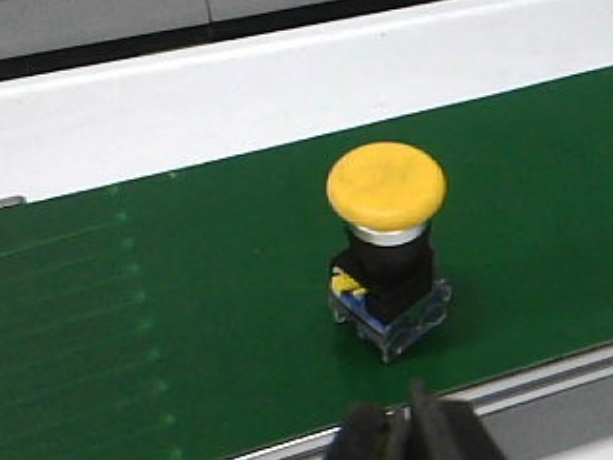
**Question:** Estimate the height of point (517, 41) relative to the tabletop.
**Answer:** ~0 cm

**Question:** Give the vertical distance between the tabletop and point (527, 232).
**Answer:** ~7 cm

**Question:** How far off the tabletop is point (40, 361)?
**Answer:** ~7 cm

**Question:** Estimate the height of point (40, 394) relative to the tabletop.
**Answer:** ~7 cm

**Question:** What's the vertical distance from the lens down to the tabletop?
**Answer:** ~35 cm

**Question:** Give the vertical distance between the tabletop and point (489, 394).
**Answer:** ~6 cm

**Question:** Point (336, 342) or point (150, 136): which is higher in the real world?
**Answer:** Point (336, 342)

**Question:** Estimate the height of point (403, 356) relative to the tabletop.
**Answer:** ~7 cm

